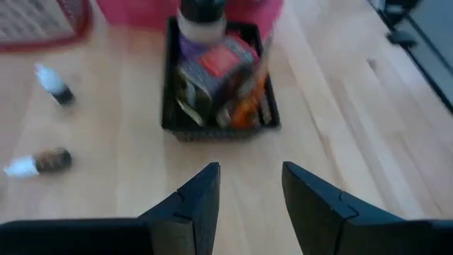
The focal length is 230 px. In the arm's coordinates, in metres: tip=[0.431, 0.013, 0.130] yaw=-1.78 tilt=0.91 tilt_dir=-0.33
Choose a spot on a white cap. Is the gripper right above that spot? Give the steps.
White cap: at (49, 78)
Where the gripper would land: (218, 221)
Gap right in the picture ~ -0.174 m
Gap up in the picture ~ 0.118 m
Picture right, in the arm's axes = (cos(yaw), sin(yaw)) = (cos(-1.78), sin(-1.78)) = (-0.208, -0.978)
Picture up, in the arm's axes = (-sin(yaw), cos(yaw)) = (0.978, -0.208)
Move = gap right * picture right + gap up * picture up = -0.174 * (-0.208, -0.978) + 0.118 * (0.978, -0.208) = (0.152, 0.146) m
New position = tip + move = (0.431, 0.013) + (0.152, 0.146) = (0.583, 0.159) m
Length of the move = sqrt(0.152**2 + 0.146**2) = 0.211 m
Lined up (within 0.02 m)? 0.211 >= 0.02, so no
